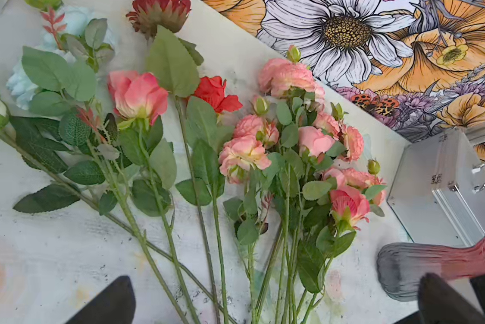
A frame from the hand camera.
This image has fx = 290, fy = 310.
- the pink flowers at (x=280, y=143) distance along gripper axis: 34.9 cm
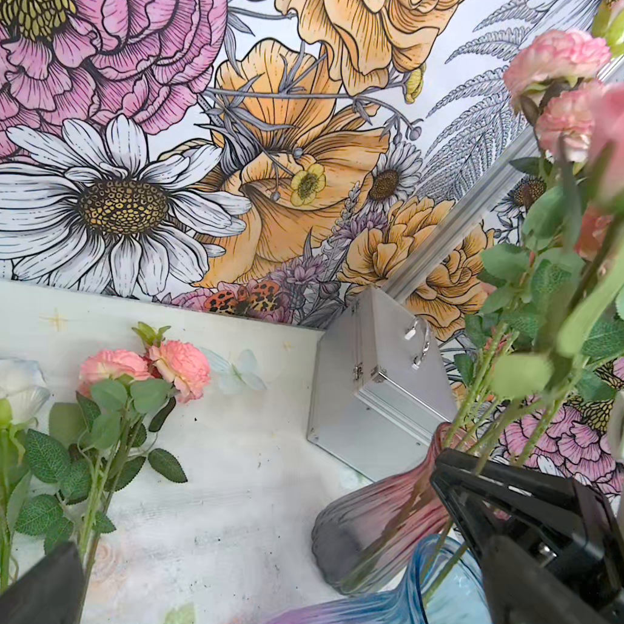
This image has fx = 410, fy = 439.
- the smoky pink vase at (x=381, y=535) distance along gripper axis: 24.6 cm
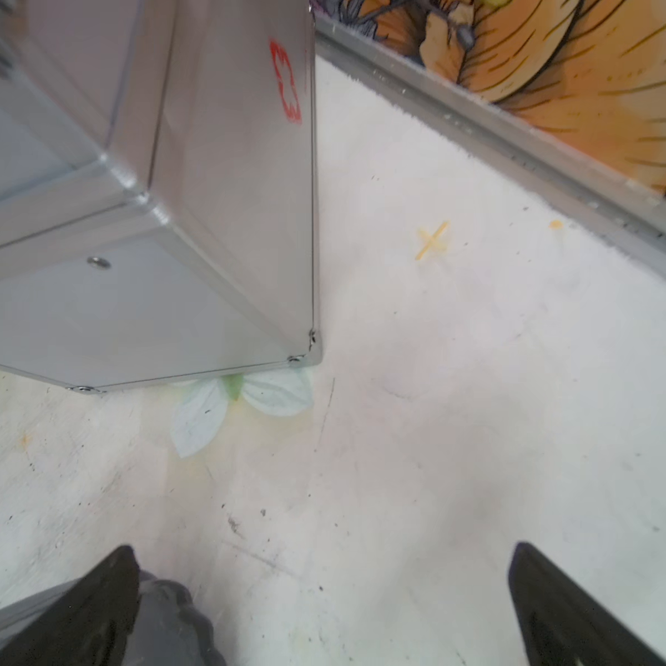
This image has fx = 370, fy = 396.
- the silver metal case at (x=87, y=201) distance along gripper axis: 2.4 cm
